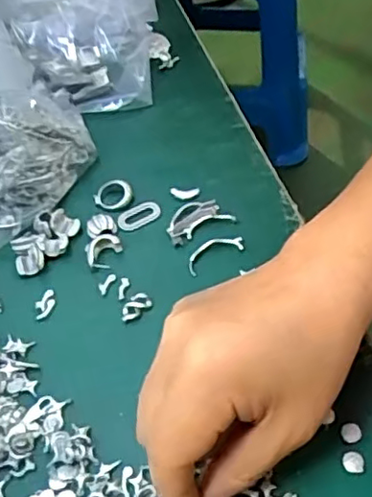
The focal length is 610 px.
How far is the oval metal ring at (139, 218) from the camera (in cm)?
37.2
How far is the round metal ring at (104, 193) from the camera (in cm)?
38.0
